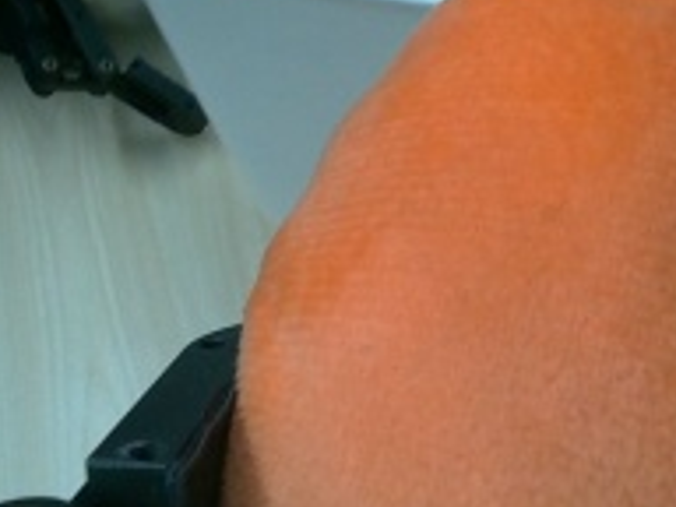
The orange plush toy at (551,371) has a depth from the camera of 6.3 centimetres.
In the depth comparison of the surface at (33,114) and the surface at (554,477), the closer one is the surface at (554,477).
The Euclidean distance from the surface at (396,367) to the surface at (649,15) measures 4.3 centimetres.
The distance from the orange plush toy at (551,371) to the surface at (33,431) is 28.0 centimetres.
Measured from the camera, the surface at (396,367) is 6.6 centimetres away.
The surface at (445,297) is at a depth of 6.7 centimetres.
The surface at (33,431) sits 30.2 centimetres from the camera.
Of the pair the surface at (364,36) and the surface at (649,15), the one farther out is the surface at (364,36).
